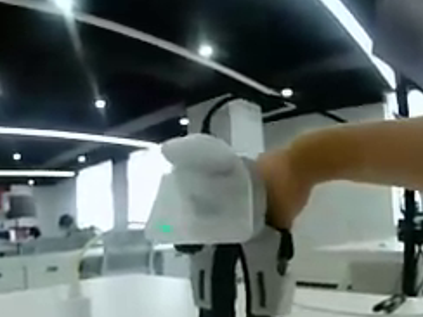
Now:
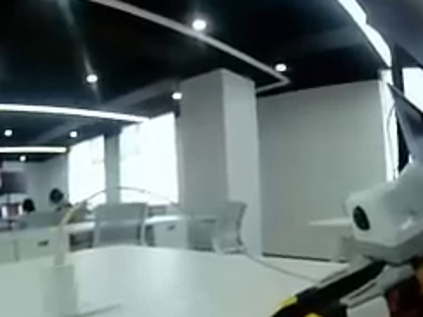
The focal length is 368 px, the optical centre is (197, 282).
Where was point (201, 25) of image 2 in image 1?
[208, 51]
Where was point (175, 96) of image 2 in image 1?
[183, 121]
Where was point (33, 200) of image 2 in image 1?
[42, 224]
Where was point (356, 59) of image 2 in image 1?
[361, 83]
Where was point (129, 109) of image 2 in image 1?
[136, 135]
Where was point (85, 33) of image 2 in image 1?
[92, 58]
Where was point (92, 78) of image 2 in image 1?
[100, 103]
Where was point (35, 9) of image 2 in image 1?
[43, 33]
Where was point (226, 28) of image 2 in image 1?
[231, 54]
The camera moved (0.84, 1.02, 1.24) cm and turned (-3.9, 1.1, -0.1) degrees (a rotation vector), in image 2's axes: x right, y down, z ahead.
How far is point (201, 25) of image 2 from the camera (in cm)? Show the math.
Same point in image 1: (208, 51)
Lens distortion: too large to triangulate
Depth ≈ 339.6 cm
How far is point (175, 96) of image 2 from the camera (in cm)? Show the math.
Same point in image 1: (183, 121)
Lens distortion: too large to triangulate
Depth ≈ 550.5 cm
